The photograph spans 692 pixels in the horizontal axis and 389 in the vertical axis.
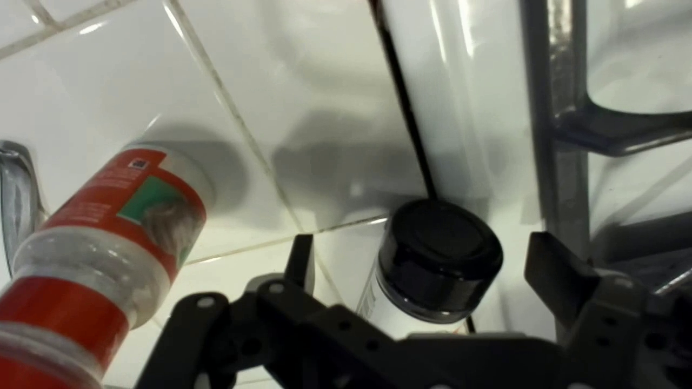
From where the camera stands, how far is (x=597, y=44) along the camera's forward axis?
0.503ft

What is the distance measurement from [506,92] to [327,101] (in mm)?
65

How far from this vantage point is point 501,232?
182 millimetres

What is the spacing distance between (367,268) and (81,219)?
0.394 ft

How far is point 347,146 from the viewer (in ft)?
0.51

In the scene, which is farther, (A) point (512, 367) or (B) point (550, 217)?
(B) point (550, 217)

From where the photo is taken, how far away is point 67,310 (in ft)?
0.34

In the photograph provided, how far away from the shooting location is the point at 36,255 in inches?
4.25

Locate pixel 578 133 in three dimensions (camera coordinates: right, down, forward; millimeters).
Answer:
(81, -22, 139)

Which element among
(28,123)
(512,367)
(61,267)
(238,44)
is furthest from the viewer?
(28,123)

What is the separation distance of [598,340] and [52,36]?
0.604 ft

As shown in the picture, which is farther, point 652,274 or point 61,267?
point 652,274

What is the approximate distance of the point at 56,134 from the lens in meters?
0.16

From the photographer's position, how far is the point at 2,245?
198mm

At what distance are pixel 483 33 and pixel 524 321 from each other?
159mm

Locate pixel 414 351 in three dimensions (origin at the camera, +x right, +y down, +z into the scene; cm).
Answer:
(1.4, 3.3, 8.4)

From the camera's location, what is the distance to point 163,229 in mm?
136

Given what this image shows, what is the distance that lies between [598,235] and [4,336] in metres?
0.23

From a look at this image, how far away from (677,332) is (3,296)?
7.06 inches

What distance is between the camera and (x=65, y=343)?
98 mm

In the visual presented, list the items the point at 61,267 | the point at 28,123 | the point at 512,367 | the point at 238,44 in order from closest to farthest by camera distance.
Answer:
the point at 512,367
the point at 61,267
the point at 238,44
the point at 28,123

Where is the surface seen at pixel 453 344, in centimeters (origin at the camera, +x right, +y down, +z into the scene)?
(2.5, 3.5, 9.3)

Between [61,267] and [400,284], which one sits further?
[400,284]
